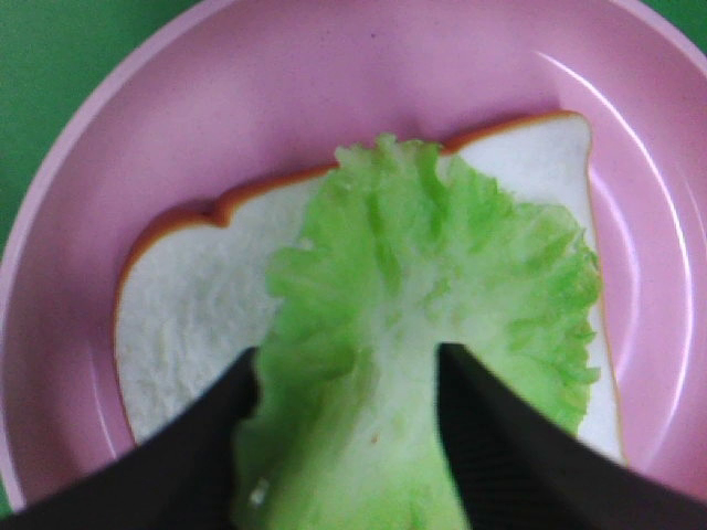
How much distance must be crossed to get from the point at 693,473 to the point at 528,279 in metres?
0.088

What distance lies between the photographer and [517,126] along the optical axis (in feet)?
0.470

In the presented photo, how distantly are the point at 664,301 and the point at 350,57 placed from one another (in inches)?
4.71

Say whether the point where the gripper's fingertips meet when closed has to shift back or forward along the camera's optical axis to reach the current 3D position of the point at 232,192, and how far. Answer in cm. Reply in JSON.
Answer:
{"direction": "forward", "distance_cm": 1.8}

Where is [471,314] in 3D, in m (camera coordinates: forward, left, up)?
(0.141, -0.031, -0.019)

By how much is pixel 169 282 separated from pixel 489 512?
0.284ft

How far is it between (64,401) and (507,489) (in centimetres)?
10.7

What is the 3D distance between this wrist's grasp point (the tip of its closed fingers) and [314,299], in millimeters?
21

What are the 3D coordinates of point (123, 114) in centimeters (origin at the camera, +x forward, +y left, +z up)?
(12.2, 5.1, 2.8)

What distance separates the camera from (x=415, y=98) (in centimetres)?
14.9

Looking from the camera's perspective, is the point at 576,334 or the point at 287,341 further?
the point at 576,334

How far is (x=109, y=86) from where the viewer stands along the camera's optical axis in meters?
0.116

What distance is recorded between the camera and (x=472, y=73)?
5.82 inches

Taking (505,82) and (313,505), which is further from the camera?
(505,82)

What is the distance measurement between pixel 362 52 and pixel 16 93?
90mm

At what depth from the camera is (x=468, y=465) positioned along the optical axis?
0.322ft

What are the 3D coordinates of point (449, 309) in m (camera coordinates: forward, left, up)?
(0.140, -0.025, -0.018)

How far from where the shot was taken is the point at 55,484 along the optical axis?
0.130 metres

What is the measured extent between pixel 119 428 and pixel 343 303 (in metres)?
0.068

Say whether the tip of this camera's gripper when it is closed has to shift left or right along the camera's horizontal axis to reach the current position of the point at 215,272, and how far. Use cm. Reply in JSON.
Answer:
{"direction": "left", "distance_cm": 3.2}

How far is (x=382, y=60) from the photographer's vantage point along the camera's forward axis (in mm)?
143

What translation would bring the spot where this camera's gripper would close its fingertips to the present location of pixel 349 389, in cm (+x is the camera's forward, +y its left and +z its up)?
(0.6, 0.0, -0.3)

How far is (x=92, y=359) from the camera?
0.450ft

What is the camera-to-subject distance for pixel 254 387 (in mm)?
103

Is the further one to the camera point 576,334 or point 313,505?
point 576,334
